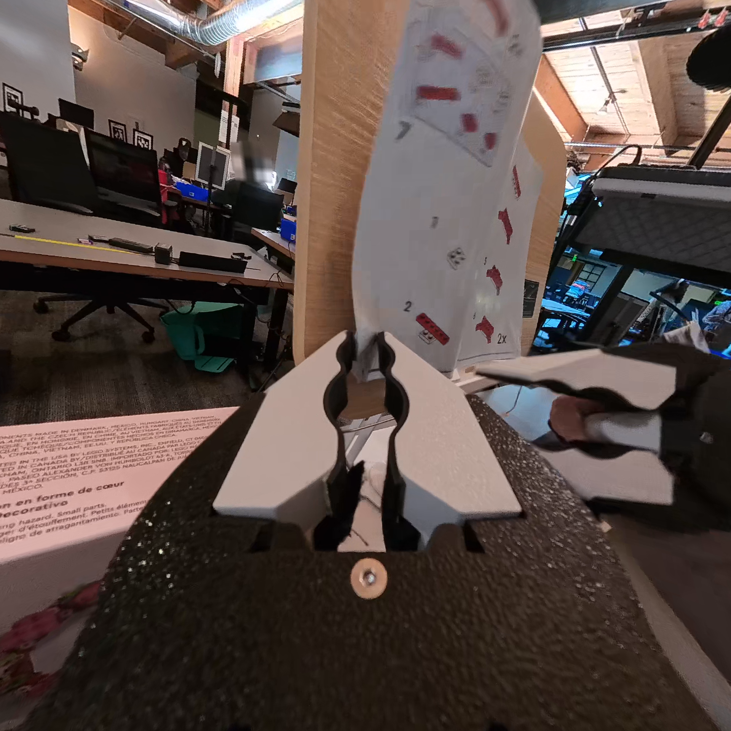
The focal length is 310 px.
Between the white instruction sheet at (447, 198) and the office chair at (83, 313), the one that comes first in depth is the white instruction sheet.
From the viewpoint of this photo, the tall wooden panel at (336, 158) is 128 millimeters away.
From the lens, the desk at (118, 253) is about 1114 millimeters away.
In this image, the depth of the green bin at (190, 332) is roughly 1764 millimeters.
